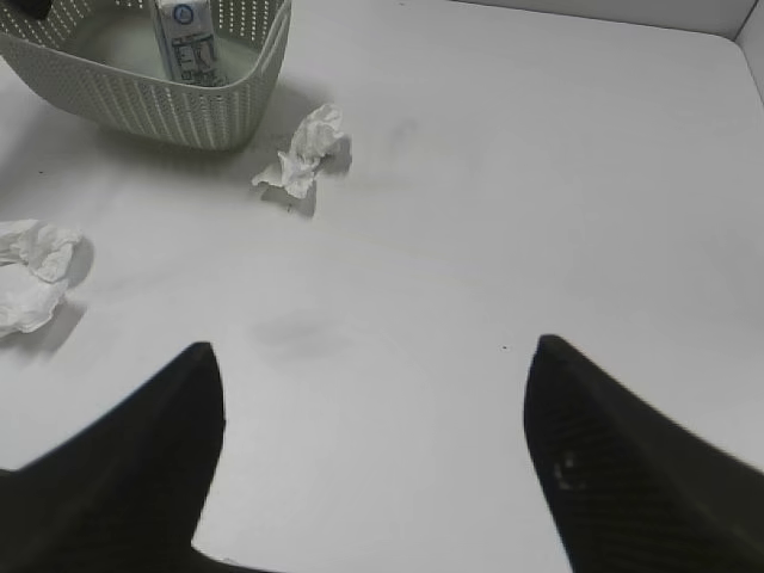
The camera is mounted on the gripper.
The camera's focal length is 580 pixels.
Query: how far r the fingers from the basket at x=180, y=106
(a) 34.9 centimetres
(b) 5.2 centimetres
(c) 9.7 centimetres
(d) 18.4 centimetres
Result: a
